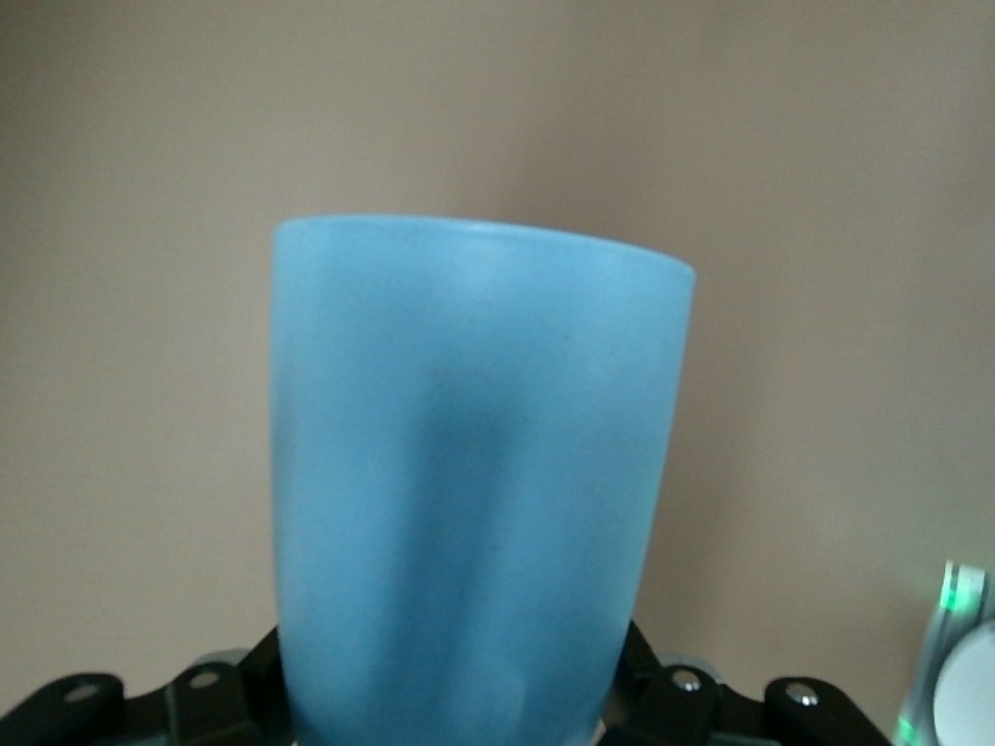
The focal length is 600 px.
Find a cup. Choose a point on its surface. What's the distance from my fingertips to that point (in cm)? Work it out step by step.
Where the fingertips would meet: at (464, 607), depth ≈ 16.4 cm
Cup: at (482, 482), depth ≈ 8.8 cm
Ahead = object depth - fingertip depth = 8.8 - 16.4 = -7.6 cm
Right of the fingertips ≈ 0.7 cm
Down from the fingertips ≈ -4.7 cm
Straight-line distance = √(ahead² + right² + down²) = √((-7.6)² + 0.7² + (-4.7)²) = 9.0 cm
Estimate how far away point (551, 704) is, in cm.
10.2
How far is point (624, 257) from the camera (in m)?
0.088
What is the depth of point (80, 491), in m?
0.413
